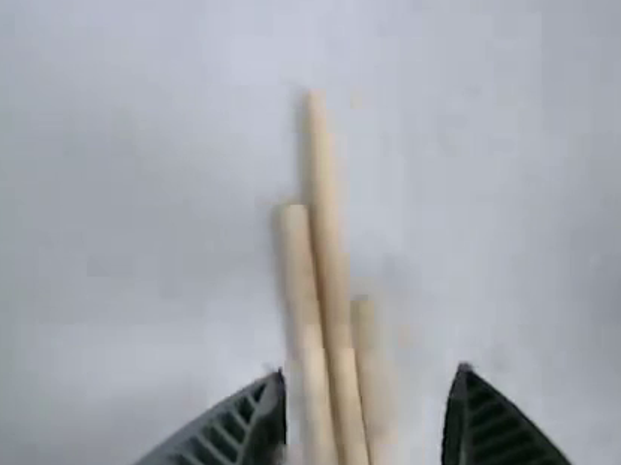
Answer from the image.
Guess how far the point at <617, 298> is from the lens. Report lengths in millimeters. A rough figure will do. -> 144mm
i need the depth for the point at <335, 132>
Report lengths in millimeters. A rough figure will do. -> 141mm
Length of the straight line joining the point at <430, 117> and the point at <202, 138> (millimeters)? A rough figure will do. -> 47mm
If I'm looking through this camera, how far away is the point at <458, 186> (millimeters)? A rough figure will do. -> 141mm
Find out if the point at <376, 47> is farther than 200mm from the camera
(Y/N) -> N
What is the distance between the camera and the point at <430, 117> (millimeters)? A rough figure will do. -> 138mm
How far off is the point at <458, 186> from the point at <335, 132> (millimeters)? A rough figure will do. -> 28mm
